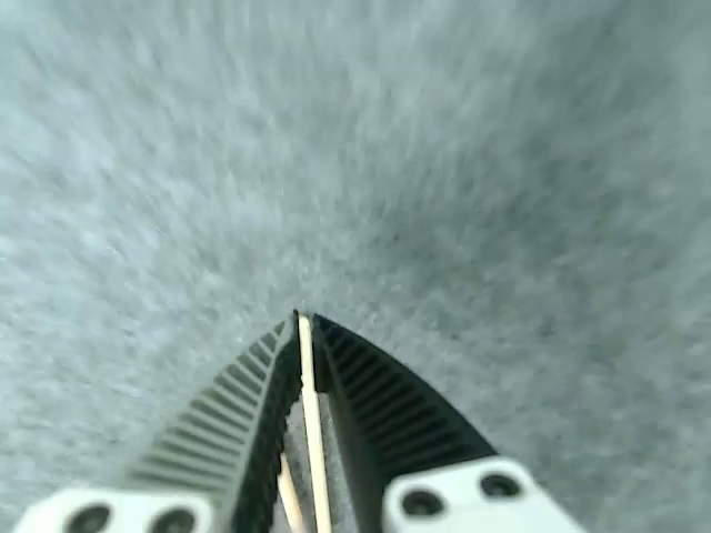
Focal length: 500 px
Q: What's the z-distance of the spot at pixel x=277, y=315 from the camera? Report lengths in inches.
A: 6.5 in.
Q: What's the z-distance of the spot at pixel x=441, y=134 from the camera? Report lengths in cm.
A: 13.7 cm.
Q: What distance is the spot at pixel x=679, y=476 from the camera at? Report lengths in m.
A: 0.195 m.
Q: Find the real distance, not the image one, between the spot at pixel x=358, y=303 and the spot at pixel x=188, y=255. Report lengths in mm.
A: 55 mm.
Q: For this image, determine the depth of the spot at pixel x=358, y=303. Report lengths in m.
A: 0.165 m.
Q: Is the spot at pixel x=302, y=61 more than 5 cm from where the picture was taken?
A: Yep.
